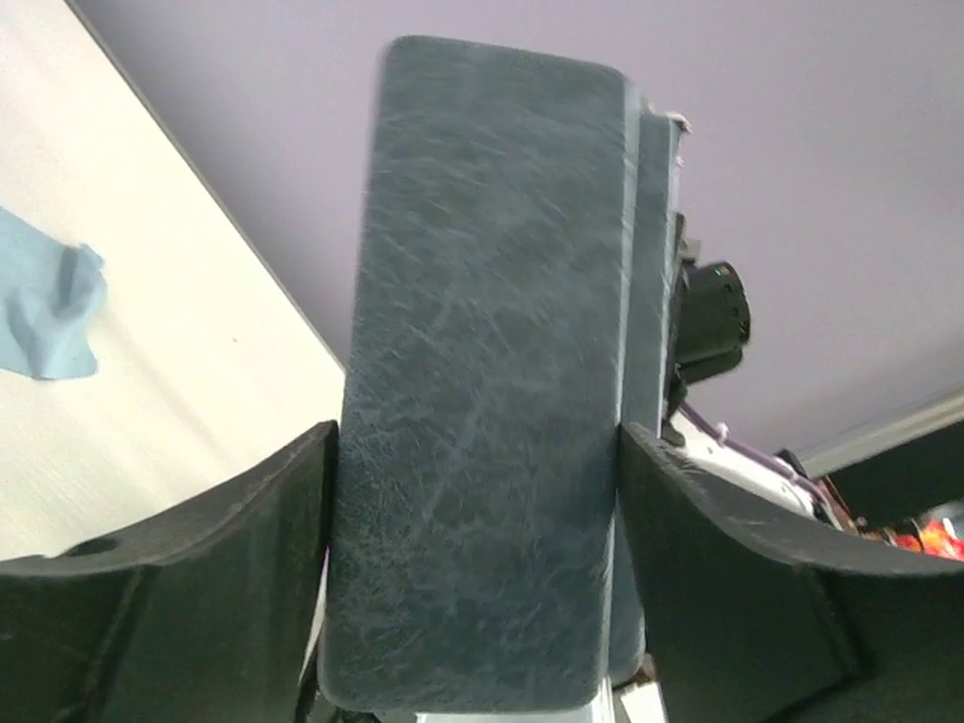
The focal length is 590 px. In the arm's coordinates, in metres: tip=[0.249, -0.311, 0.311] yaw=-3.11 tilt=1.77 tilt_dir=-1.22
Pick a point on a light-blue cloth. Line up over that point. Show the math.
Light-blue cloth: at (51, 282)
Going straight down, the gripper lands at: (479, 436)
Offset right in the picture ≈ -0.120 m
Offset up in the picture ≈ 0.274 m
Picture right, in the arm's axes = (cos(yaw), sin(yaw)) = (cos(-3.11), sin(-3.11)) = (-1.000, -0.032)
Picture up, in the arm's axes = (-sin(yaw), cos(yaw)) = (0.032, -1.000)
Move = offset right × picture right + offset up × picture up = -0.120 × (-1.000, -0.032) + 0.274 × (0.032, -1.000) = (0.129, -0.270) m
Target = tip + move = (0.249, -0.311) + (0.129, -0.270) = (0.378, -0.581) m
Length of the move = √(0.129² + (-0.270)²) = 0.299 m
Already lined up (within 0.02 m)? 0.299 ≥ 0.02, so no
